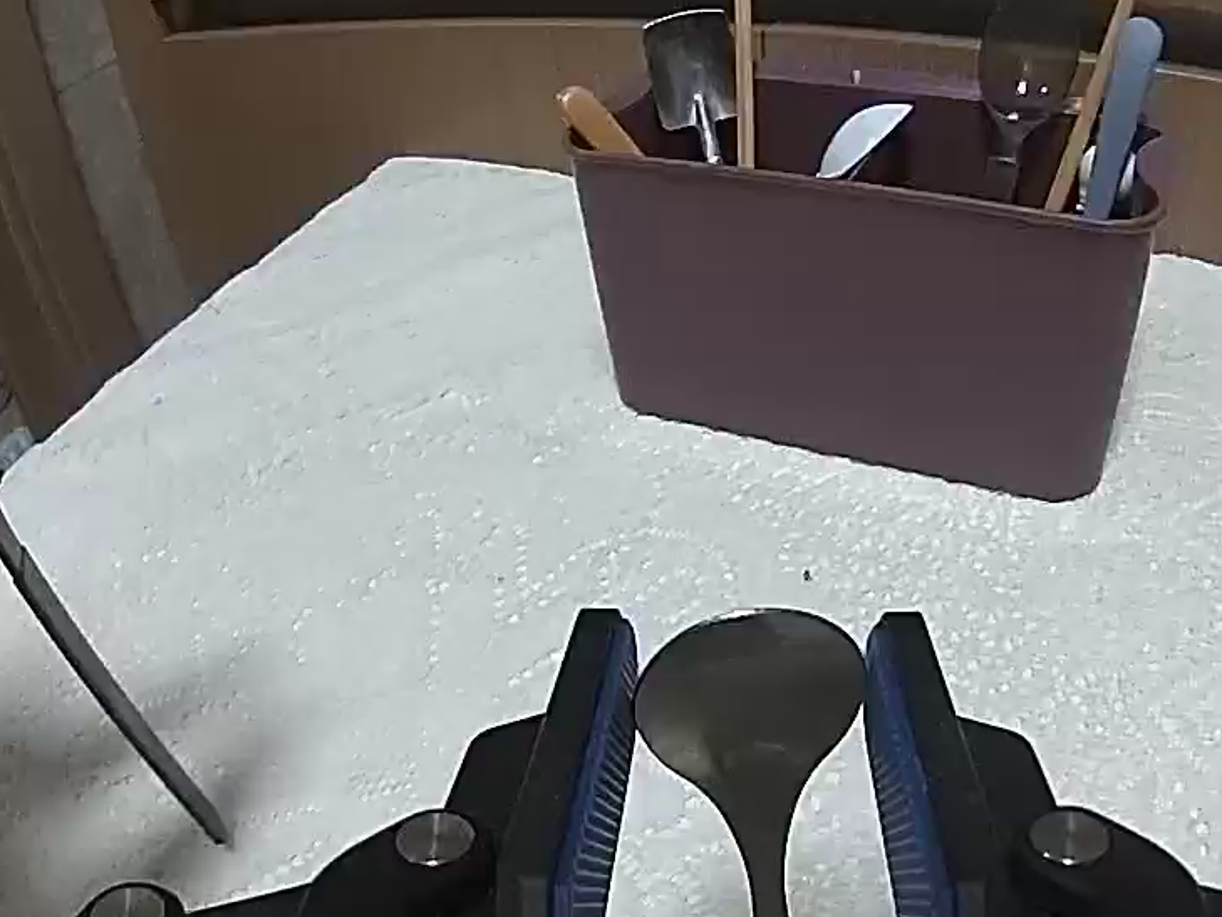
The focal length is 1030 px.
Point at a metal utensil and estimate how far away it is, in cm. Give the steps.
Pixel: (693, 44)
Edge pixels: (685, 12), (696, 136)
Size in pixels = √((696 − 685)² + (136 − 12)²) = 124 px
True size ≈ 4.6 cm
Depth = focal length × true size / size in pixels = 1030 × 4.6 / 124 = 38.2 cm
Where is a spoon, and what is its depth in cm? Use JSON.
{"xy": [740, 703], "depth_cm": 12.5}
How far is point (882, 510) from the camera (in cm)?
32.9
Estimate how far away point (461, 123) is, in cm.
55.5
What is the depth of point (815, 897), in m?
0.222
